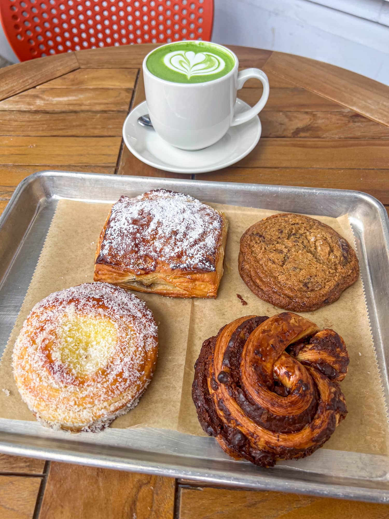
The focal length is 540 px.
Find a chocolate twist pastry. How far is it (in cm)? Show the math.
Position in the image: (271, 386)
Edge pixels: (199, 417), (347, 354)
Apparent span = sqrt((347 - 199)^2 + (417 - 354)^2) = 161 px
Real span ≈ 11.6 cm
Depth = focal length * real span / apparent span = 540 * 11.6 / 161 = 38.9 cm
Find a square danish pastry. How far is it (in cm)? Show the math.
Position in the image: (162, 245)
Edge pixels: (98, 242), (224, 248)
Apparent span = sqrt((224 - 98)^2 + (248 - 242)^2) = 126 px
Real span ≈ 11.1 cm
Depth = focal length * real span / apparent span = 540 * 11.1 / 126 = 47.6 cm
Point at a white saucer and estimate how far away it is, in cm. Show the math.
Position in the image: (183, 157)
Edge pixels: (126, 144), (255, 144)
Apparent span = 255 - 126 = 129 px
Real span ≈ 13.6 cm
Depth = focal length * real span / apparent span = 540 * 13.6 / 129 = 56.9 cm
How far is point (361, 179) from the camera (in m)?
0.552
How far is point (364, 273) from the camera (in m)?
0.495
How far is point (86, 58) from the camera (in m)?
0.675
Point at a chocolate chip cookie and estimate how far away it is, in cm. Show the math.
Position in the image: (296, 261)
Edge pixels: (240, 249), (357, 276)
Apparent span = sqrt((357 - 240)^2 + (276 - 249)^2) = 120 px
Real span ≈ 10.8 cm
Depth = focal length * real span / apparent span = 540 * 10.8 / 120 = 48.6 cm
